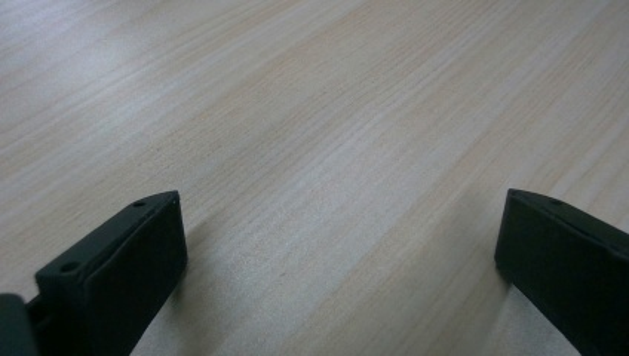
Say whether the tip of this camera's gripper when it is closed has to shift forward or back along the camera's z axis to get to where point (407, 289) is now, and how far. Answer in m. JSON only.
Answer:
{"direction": "back", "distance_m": 0.018}

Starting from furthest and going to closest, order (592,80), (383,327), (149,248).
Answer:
(592,80)
(383,327)
(149,248)

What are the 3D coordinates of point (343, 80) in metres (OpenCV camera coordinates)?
(0.012, -0.040, 0.131)

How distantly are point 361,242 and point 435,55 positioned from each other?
9.0 cm

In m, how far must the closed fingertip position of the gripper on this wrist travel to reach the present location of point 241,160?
0.04

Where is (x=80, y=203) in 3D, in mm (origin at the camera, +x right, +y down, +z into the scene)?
(-77, 8, 106)

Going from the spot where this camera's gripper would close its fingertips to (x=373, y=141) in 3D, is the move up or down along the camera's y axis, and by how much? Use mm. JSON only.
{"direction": "up", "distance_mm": 21}

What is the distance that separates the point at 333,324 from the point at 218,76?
10.2 centimetres

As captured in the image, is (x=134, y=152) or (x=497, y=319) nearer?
(x=497, y=319)

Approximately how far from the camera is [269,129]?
12.0 centimetres

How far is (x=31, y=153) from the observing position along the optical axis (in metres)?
0.11

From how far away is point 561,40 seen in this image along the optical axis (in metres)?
0.14

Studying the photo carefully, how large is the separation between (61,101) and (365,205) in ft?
0.40

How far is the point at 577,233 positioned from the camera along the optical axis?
64 mm

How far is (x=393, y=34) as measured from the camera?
0.470ft

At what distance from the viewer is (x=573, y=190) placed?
0.11 metres

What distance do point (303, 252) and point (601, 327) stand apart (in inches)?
2.75

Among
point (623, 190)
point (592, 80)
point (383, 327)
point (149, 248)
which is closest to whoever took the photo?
point (149, 248)

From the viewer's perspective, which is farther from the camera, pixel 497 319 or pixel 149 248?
pixel 497 319

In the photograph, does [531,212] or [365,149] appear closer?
[531,212]

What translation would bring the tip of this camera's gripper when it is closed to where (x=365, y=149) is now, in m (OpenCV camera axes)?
(0.009, -0.018, 0.003)

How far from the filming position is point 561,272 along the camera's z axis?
0.223 feet

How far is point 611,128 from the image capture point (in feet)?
0.40

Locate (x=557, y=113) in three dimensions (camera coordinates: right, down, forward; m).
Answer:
(0.095, -0.025, 0.125)

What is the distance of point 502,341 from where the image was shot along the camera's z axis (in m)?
0.09

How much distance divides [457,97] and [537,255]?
7.4 centimetres

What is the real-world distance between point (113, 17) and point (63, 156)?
0.243 ft
